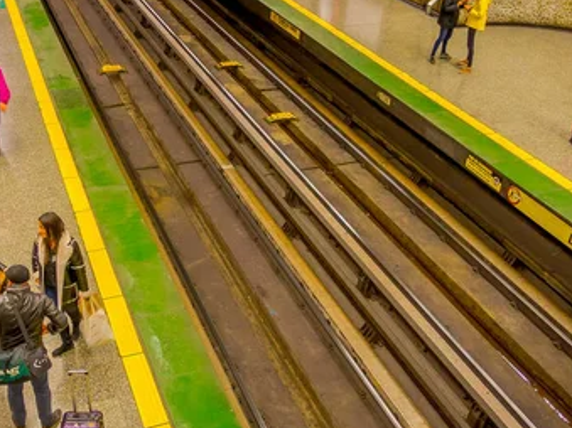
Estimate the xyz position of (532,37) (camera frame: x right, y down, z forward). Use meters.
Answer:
(4.46, -3.21, 12.99)

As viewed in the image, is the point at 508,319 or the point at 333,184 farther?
the point at 333,184

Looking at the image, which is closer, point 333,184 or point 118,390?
point 118,390

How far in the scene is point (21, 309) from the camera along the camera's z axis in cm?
403

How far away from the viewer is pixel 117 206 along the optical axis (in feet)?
23.9

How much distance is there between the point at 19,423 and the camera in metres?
4.51

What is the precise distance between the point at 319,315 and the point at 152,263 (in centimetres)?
168

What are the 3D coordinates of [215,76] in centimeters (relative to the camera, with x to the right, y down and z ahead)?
(-119, -229, 1131)

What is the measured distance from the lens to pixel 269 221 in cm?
780

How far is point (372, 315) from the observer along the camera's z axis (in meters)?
6.45

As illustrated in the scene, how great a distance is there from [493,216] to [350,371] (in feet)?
11.1

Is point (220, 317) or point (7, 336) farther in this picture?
point (220, 317)

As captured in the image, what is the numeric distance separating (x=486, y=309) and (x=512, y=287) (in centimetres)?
38

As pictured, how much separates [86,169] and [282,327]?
3.27 meters

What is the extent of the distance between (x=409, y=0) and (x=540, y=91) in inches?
188

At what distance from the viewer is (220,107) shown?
10.4 metres

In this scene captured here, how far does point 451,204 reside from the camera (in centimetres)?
849

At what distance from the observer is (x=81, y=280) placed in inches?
196

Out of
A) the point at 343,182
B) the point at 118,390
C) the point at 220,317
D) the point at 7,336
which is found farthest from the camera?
the point at 343,182

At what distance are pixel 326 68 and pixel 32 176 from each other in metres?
5.78

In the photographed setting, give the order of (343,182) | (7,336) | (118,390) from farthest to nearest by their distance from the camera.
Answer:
(343,182)
(118,390)
(7,336)

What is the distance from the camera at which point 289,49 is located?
1283cm

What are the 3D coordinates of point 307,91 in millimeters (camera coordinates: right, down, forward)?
(355, -2071, 11645)
